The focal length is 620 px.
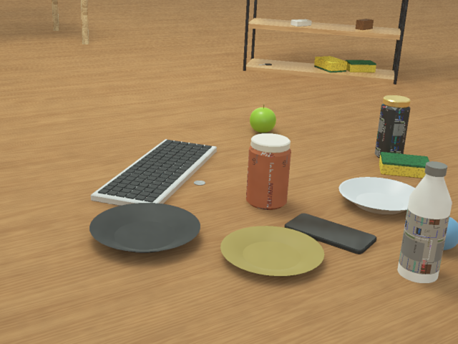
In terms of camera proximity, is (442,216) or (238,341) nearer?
(238,341)

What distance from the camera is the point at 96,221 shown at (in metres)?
1.041

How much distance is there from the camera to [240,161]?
1398mm

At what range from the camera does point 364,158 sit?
1.458 m

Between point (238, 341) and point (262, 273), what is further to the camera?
point (262, 273)

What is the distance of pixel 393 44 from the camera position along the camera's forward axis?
3.013m

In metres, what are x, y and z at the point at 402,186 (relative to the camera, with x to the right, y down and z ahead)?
(0.348, 0.029, 1.249)

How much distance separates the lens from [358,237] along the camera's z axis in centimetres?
105.4

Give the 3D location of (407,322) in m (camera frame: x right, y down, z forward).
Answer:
(0.242, 0.204, 0.842)

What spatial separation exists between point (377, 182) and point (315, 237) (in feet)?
0.925

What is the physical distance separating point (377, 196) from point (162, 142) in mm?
515

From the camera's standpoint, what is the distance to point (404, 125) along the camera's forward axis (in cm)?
141.5

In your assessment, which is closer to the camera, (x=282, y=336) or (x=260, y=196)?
(x=282, y=336)

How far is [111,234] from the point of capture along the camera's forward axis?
1029 millimetres

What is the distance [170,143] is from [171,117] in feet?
0.900

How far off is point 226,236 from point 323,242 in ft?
0.541

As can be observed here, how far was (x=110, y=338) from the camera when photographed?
78.1cm
